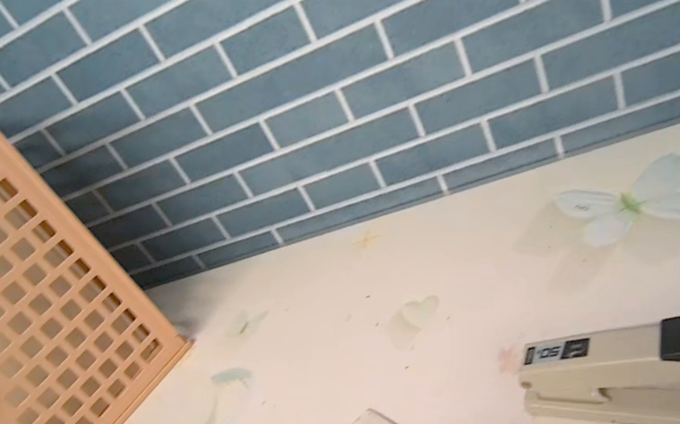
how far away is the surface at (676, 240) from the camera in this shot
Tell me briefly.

I'd say 15.0 inches.

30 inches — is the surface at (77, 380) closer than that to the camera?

Yes.

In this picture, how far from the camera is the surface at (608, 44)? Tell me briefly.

It's roughly 18.8 inches from the lens.

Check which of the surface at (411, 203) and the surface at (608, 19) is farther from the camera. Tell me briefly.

The surface at (411, 203) is the farther one.

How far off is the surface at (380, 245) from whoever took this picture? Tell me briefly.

21.2 inches or so.

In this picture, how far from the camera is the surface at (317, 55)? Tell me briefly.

Around 21.0 inches.

